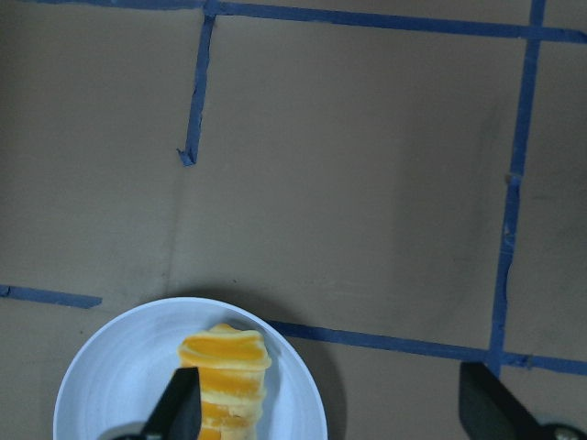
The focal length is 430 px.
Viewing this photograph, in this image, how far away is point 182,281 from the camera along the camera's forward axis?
0.329m

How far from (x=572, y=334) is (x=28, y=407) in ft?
1.382

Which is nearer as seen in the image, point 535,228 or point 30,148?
point 535,228

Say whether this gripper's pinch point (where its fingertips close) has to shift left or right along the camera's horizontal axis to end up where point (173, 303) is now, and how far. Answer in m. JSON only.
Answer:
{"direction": "left", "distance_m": 0.099}

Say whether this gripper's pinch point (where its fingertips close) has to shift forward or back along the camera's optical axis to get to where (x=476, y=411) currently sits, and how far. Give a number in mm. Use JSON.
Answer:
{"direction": "back", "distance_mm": 29}

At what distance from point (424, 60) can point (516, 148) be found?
0.093 metres

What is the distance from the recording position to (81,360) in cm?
30.9

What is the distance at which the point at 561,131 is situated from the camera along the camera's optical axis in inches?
12.09

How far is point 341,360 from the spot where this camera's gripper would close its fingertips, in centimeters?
16.9

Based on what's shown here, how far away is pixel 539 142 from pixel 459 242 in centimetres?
9.2

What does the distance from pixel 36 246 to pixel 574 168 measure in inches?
16.26

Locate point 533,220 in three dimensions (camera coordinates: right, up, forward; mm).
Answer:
(172, 0, 309)

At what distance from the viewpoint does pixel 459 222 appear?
313 mm

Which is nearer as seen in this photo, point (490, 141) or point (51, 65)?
point (490, 141)

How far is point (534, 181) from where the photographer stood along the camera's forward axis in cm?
30.9

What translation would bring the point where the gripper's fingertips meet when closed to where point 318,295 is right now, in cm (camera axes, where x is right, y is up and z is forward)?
(0.6, 0.1, 16.1)

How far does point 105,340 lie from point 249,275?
0.375 ft

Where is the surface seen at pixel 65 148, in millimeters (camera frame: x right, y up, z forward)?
(-182, 57, 337)

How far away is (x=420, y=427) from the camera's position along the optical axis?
31.5cm

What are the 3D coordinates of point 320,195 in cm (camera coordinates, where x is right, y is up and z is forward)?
(1.9, 1.8, 32.1)

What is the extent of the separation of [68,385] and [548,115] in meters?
0.400

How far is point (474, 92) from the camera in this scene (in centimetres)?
31.2

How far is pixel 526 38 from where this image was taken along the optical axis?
1.016ft

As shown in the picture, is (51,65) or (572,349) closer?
(572,349)

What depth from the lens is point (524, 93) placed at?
0.309 meters
